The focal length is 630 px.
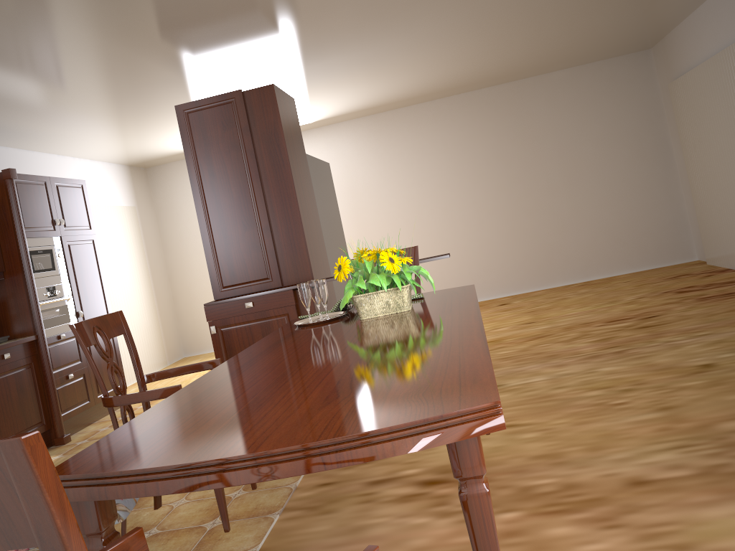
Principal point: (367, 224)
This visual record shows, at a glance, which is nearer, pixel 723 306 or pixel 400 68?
pixel 723 306

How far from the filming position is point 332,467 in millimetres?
889

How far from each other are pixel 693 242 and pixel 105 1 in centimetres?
652

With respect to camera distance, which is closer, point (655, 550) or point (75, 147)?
point (655, 550)

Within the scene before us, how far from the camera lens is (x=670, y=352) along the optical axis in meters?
3.71

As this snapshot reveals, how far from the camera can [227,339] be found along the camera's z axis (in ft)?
14.0

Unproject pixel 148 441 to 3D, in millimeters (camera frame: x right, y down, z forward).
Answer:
(-376, 372, 1088)

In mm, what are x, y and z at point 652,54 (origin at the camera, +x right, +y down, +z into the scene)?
(3237, -1928, 7199)

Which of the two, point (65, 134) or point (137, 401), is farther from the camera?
point (65, 134)

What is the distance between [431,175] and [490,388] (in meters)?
6.68

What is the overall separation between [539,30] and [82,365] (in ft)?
15.4

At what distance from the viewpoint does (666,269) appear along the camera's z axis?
6943mm

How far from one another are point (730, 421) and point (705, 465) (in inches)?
17.2

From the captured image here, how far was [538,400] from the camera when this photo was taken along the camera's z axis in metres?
3.33

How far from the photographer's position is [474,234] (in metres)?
7.52

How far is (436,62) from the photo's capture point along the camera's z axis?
19.0ft

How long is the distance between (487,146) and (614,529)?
5.88m

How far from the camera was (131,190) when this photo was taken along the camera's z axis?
7.61 m

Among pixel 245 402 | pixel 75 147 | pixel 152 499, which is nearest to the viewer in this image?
pixel 245 402

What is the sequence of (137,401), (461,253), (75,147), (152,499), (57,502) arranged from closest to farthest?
1. (57,502)
2. (137,401)
3. (152,499)
4. (75,147)
5. (461,253)

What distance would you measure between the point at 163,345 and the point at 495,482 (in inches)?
234

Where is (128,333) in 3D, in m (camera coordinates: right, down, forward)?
(-0.89, 0.40, 2.37)

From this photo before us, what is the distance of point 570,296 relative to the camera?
647 cm
